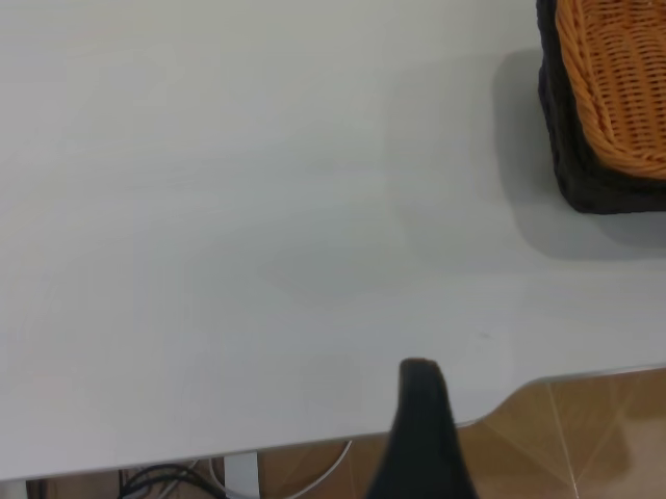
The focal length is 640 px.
Can you tell if the point at x=442, y=220 is more than 0.4 meters away from the camera? Answer yes or no.
Yes
For the log: distance between the point at x=119, y=476 and the point at x=442, y=220?
Roughly 0.988 meters.
The point at x=60, y=403 and the point at x=9, y=439: distance?
Approximately 0.041 meters.
what's the real distance the point at x=22, y=220 to the point at x=327, y=75
Approximately 0.284 meters.
What depth does the camera see the point at x=22, y=220 at?
About 0.520 meters from the camera.
Estimate the distance from the camera to the point at x=327, y=75.
Its depth is about 0.573 meters.
